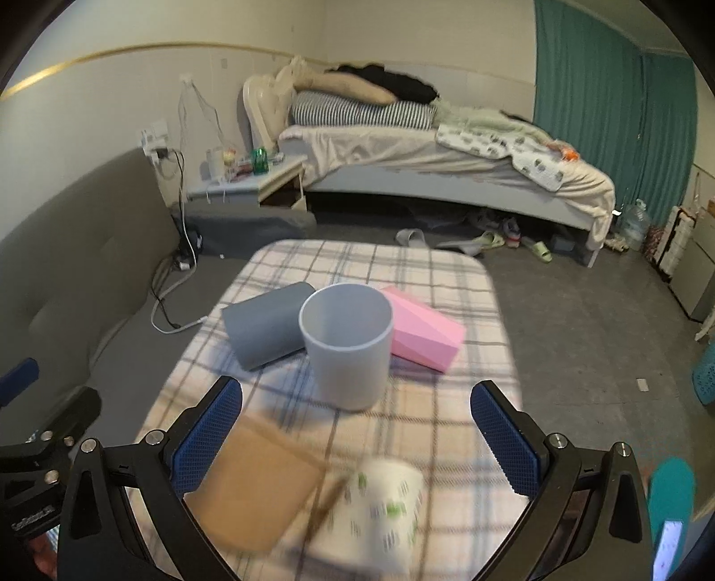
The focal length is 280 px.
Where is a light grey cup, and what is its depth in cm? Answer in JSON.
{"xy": [346, 319], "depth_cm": 24.0}
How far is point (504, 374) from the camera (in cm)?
26.7
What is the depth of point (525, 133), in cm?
124.7
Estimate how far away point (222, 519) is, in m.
0.113
